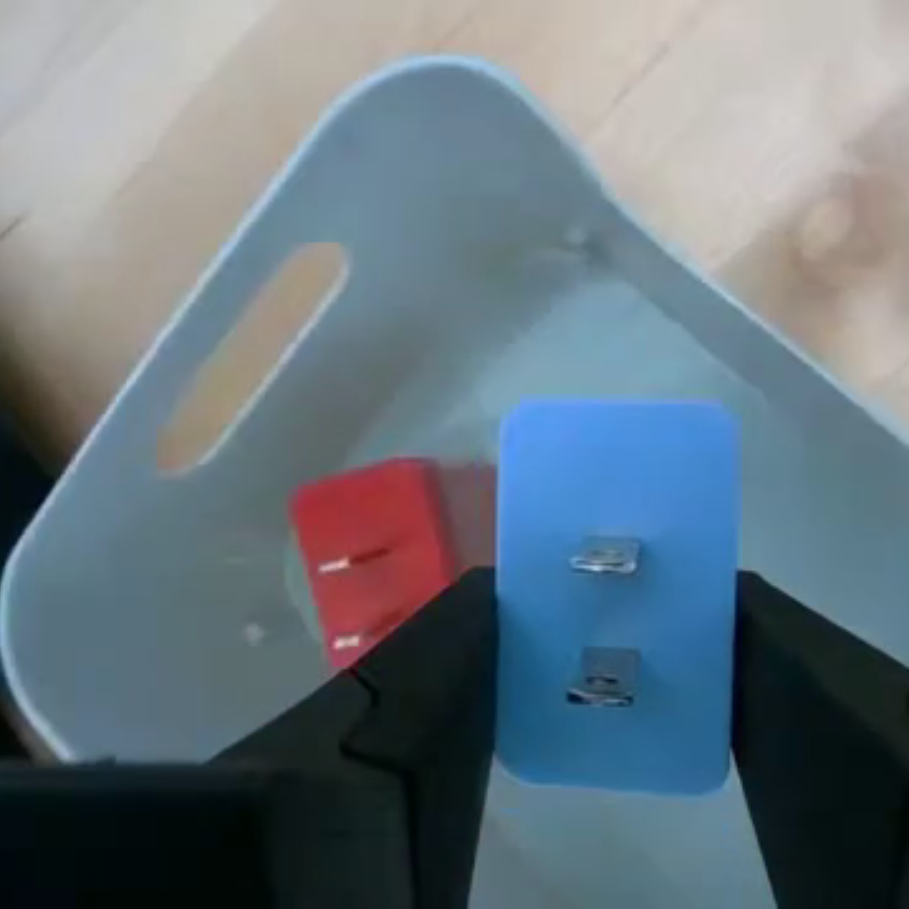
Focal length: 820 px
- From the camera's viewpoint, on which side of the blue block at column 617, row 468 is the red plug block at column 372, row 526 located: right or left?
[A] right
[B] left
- B
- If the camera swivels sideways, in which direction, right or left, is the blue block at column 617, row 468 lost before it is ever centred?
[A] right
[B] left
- B
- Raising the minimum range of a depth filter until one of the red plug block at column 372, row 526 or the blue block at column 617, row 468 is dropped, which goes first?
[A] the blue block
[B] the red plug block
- A
